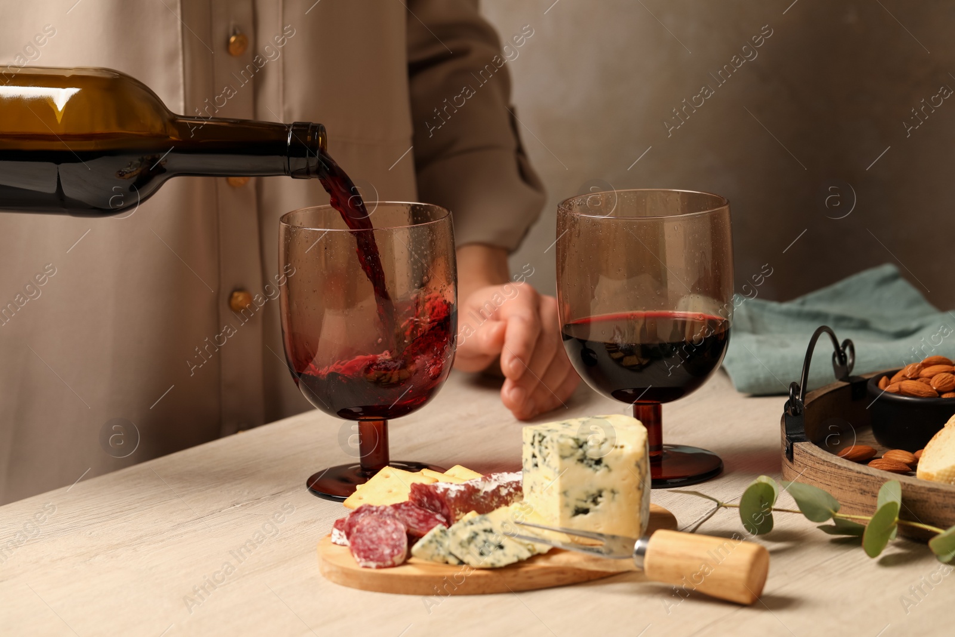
Question: What's the wine glass with red wine @ (649, 305)'s width in centimeters?
Answer: 9.6 centimetres

Question: Guess the length of the wine glass with red wine @ (649, 305). (Unit: centimeters)
Answer: 16.5 centimetres

Question: Which one is more in the foreground, the wine glass with red wine @ (649, 305) or the cheese knife with wooden handle @ (681, 559)?
Answer: the cheese knife with wooden handle

